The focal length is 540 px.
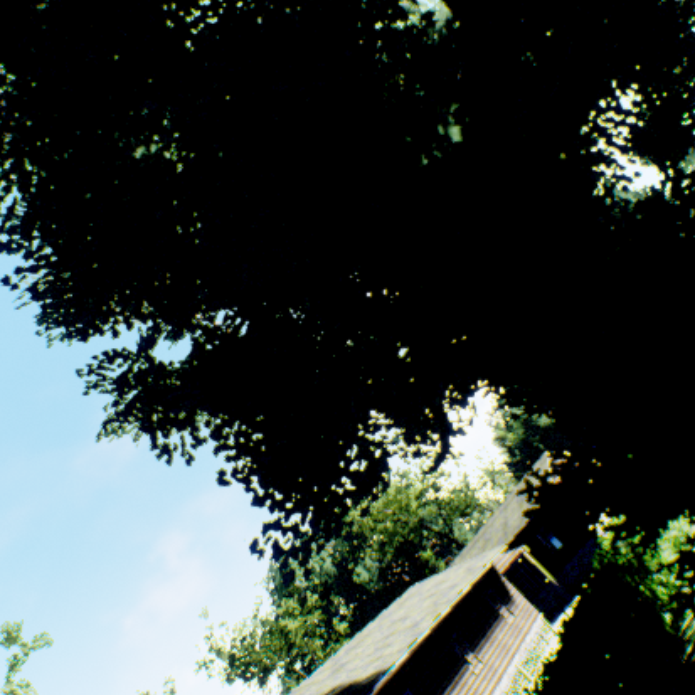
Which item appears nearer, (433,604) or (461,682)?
(461,682)

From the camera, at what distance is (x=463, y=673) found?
2489 cm

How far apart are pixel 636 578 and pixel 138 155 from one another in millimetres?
17819

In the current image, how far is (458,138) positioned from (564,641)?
1154 centimetres

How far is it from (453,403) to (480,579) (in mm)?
16098

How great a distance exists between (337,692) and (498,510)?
27381 mm

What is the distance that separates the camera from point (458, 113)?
15.3 meters

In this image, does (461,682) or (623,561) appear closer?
(623,561)

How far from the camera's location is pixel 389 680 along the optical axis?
73.3 feet

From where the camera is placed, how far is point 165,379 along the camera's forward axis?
66.9ft

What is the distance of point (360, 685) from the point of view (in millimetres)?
20639

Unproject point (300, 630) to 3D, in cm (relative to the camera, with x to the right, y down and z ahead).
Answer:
(-630, 3427, 7053)

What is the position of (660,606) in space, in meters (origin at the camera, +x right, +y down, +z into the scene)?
(7.89, 6.46, 15.20)

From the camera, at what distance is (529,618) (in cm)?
3087

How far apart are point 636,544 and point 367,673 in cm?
1297

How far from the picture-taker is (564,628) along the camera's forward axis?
1301 centimetres

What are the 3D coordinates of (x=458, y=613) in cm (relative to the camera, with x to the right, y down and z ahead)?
(514, 1250, 2791)

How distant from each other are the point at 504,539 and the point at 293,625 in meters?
35.6

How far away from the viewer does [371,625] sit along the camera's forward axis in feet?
101

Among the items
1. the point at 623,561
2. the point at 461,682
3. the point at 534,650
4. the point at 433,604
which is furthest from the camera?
the point at 534,650

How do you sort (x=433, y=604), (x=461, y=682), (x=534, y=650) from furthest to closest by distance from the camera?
(x=534, y=650) → (x=433, y=604) → (x=461, y=682)

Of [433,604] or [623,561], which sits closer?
[623,561]

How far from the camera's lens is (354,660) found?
24.9 meters
